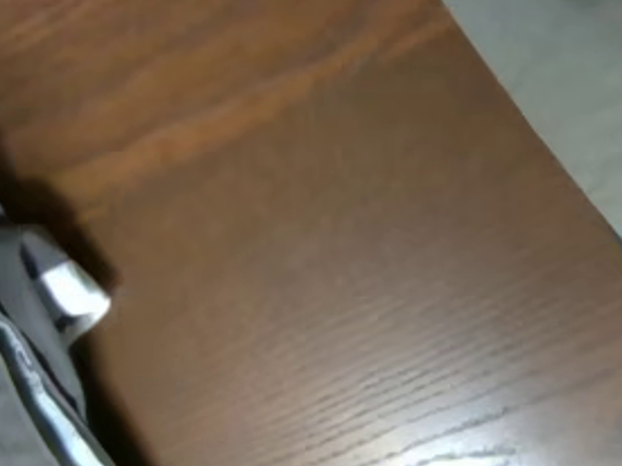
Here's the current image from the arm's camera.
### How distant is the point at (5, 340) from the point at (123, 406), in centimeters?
5.9 centimeters

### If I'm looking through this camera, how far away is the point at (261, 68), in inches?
12.9 inches

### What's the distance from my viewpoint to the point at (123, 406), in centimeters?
36.3 centimeters

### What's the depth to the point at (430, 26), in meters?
0.306 meters

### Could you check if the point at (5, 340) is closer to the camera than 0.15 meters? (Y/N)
N

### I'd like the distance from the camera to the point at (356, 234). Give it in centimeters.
32.5 centimeters

